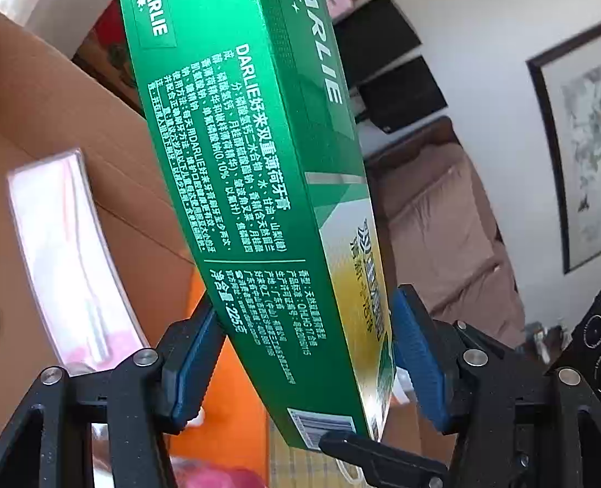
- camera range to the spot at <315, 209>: 7.4 cm
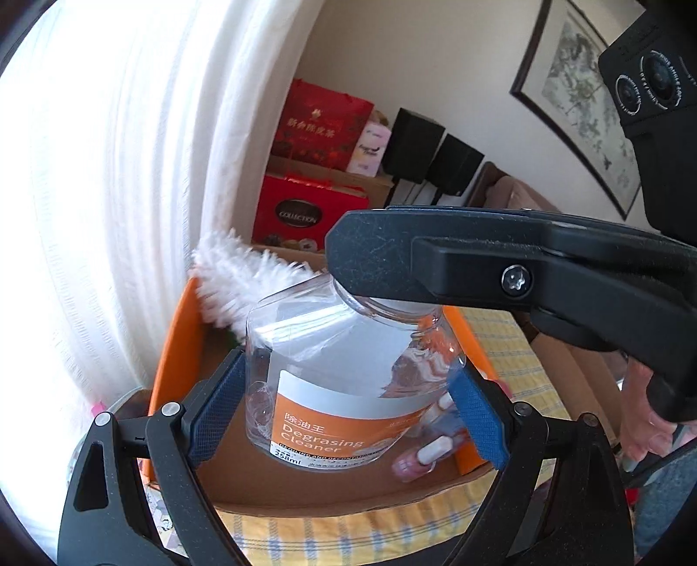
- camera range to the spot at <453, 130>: 95.5 cm
